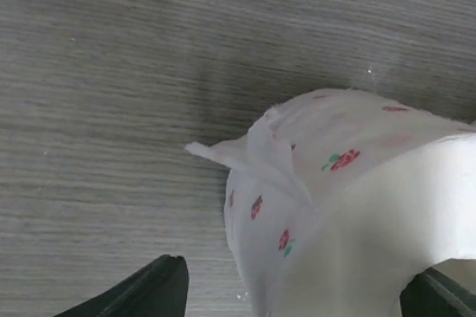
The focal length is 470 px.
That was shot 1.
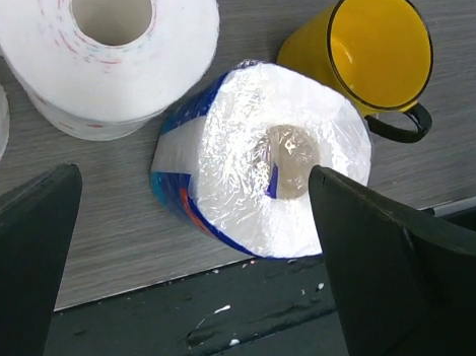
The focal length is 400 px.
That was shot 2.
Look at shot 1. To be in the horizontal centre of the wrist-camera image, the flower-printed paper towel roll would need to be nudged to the left.
